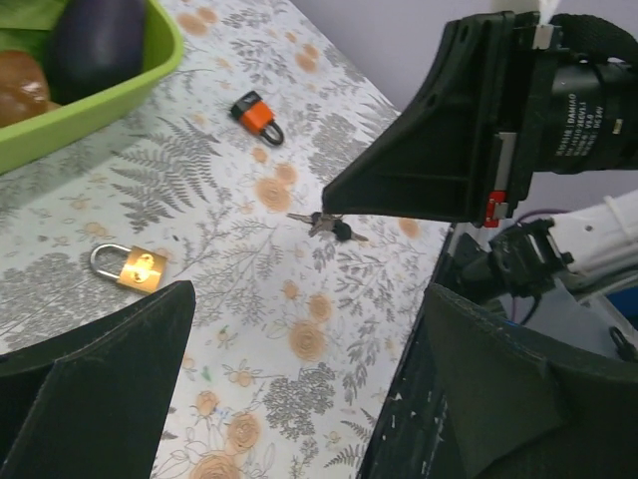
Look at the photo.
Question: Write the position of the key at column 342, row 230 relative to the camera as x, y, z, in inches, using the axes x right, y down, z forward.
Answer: (1.5, -0.6, 19.1)

